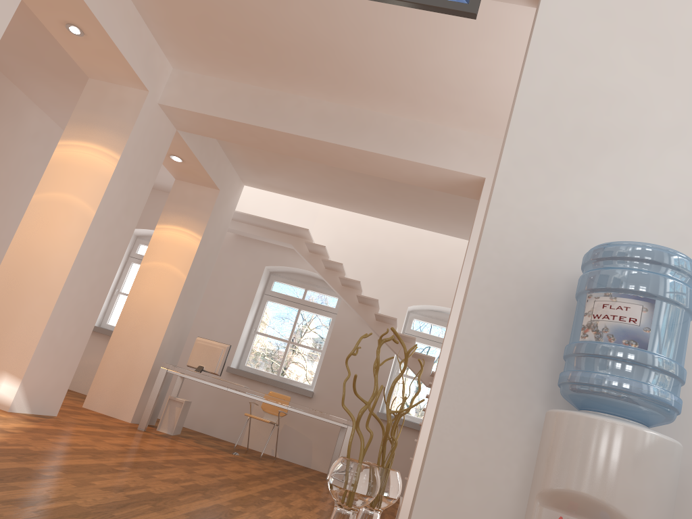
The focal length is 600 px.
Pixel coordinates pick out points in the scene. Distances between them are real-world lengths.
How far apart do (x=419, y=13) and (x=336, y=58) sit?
38.3 inches

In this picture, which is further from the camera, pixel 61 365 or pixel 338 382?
pixel 338 382

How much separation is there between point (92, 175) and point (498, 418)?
437cm

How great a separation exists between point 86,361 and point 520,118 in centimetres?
832

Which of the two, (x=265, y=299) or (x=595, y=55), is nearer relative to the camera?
(x=595, y=55)

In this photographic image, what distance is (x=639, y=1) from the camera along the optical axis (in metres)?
2.73

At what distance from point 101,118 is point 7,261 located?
151cm

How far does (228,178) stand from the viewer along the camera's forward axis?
308 inches

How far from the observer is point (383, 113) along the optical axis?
5.45 meters

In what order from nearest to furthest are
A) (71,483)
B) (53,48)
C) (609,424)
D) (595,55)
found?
(609,424), (595,55), (71,483), (53,48)

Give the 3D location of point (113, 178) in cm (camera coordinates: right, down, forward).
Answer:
(-206, -72, 533)

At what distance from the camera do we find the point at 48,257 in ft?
16.8

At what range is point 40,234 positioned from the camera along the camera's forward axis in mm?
5187

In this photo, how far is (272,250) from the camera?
939 cm

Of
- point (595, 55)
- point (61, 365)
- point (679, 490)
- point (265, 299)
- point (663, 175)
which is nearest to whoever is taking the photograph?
point (679, 490)

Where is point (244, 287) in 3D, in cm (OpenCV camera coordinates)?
(-156, 43, 924)

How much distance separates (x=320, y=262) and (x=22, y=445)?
17.5ft

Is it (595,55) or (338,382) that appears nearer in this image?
(595,55)

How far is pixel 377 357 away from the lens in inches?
96.5

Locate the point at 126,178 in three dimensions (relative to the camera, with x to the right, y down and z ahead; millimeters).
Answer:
(-2024, -749, 5515)

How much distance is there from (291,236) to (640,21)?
21.0 ft

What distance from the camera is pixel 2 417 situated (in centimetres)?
439

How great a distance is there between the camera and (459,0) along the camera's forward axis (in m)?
2.74
